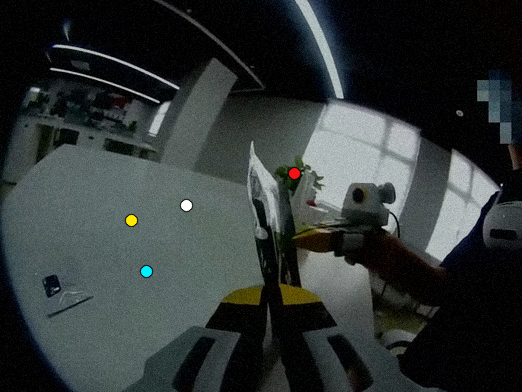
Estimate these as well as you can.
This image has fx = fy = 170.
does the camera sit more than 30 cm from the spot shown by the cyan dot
No
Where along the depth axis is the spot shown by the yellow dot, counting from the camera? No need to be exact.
21 cm, roughly.
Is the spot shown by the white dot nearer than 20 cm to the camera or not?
No
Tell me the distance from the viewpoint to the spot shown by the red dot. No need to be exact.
114 cm or so.
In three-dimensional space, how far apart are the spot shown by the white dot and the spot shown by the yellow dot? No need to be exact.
That's roughly 19 cm.
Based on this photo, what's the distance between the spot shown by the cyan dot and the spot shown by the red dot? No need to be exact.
My estimate is 108 cm.
